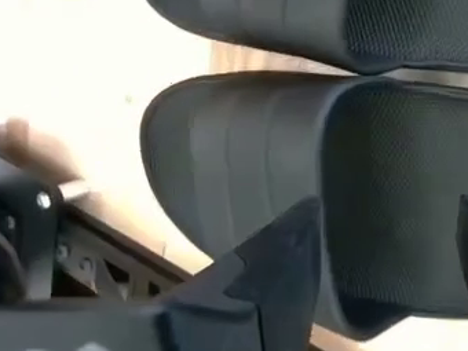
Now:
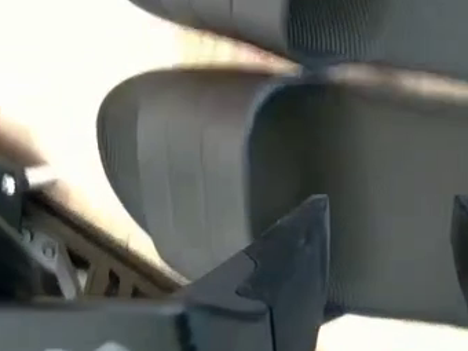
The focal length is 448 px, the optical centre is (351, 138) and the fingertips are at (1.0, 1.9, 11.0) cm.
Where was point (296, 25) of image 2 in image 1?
[351, 30]
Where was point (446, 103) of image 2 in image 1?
out of view
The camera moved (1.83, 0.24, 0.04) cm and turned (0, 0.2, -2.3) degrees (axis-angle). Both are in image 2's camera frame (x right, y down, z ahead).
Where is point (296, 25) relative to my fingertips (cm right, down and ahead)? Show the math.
Match in image 1: (351, 30)
Lens distortion: small
With the camera's turn undone = (351, 30) rotated by (0, -0.2, 2.3) degrees = (354, 30)
Parallax in x = 354 − 296 = 58 px
Pixels from centre = 354 − 351 = 3 px
Depth = (focal length × move right − pixels from centre × move ahead) / parallax = (448 × 1.83 − 3 × 0.04) / 58 = (819.84 − 0.12) / 58 = 819.72 / 58 = 14.1 cm
Right of the camera = (x − centre x) × depth / focal length = (296 − 351) × 14.1 / 448 = -1.7 cm
Down from the camera = (y − centre y) × depth / focal length = (25 − 138) × 14.1 / 448 = -3.6 cm
From the fingertips = (right, down, depth) − fingertips = (-1.7, -3.6, 14.1) − (1.0, 1.9, 11.0) = (-2.7, -5.5, 3.1) cm
Between the fingers? no
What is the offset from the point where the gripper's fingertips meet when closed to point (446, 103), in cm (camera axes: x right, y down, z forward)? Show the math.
Match in image 1: out of view, so can't triangulate
Estimated depth ≈ 16.2 cm
Right of the camera = (x − centre x) × depth / focal length = (446 − 351) × 16.2 / 448 = 3.4 cm
Down from the camera = (y − centre y) × depth / focal length = (103 − 138) × 16.2 / 448 = -1.3 cm
From the fingertips = (right, down, depth) − fingertips = (3.4, -1.3, 16.2) − (1.0, 1.9, 11.0) = (2.4, -3.2, 5.2) cm
Between the fingers? no
